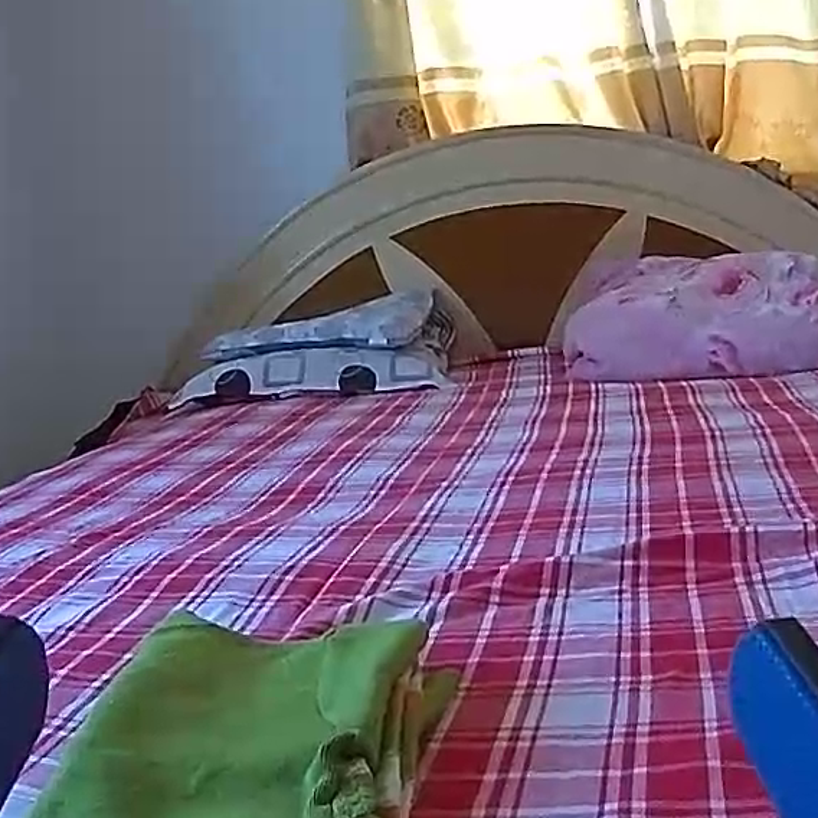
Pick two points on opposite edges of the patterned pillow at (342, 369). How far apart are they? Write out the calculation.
Physical size: about 56.7 cm
Opposite edges: (187, 382), (444, 361)
Size in the image = sqrt((444 - 187)^2 + (382 - 361)^2) = 258 px
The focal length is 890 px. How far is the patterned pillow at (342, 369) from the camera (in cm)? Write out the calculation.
Depth = focal length * physical size / size in the image = 890 * 56.7 / 258 = 195.6 cm
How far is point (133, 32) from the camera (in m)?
2.311
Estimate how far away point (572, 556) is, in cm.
75.6
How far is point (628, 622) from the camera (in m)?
0.646
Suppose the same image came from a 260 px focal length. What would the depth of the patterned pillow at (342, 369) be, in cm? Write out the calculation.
Depth = focal length * physical size / size in the image = 260 * 56.7 / 258 = 57.1 cm
